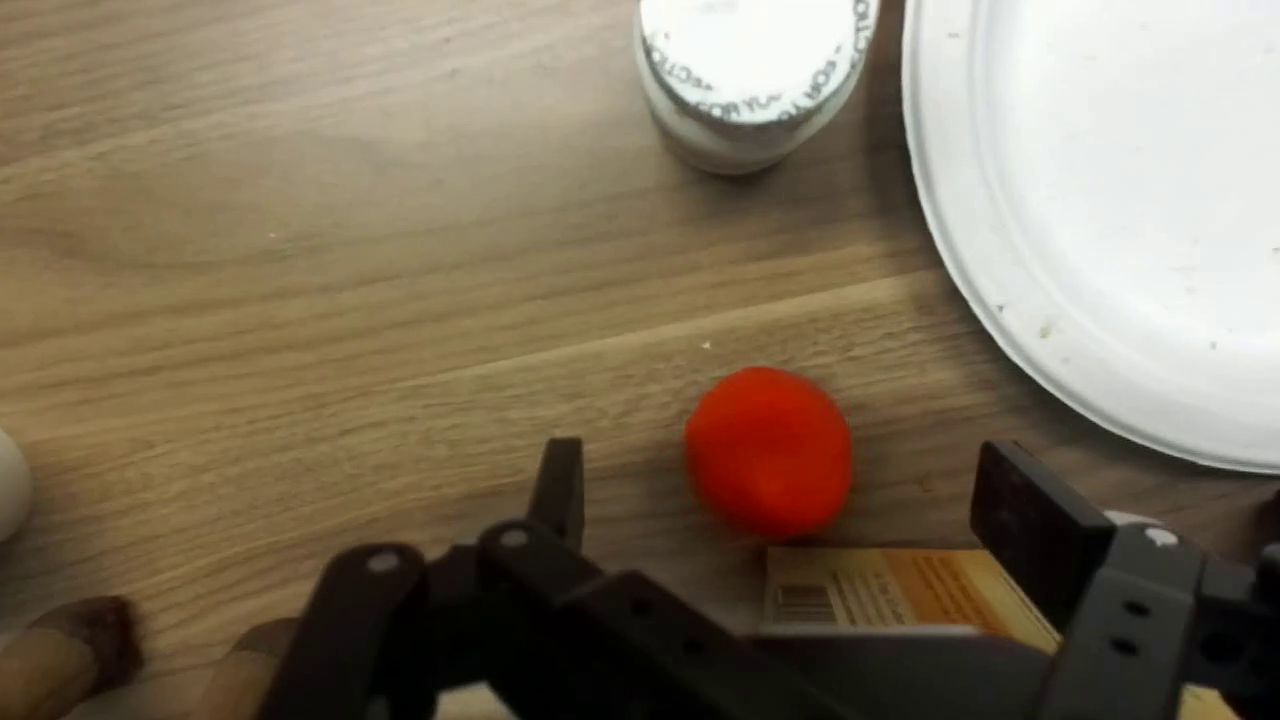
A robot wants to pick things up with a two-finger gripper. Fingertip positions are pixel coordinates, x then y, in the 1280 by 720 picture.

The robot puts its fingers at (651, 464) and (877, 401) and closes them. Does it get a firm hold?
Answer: Yes

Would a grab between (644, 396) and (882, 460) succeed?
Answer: Yes

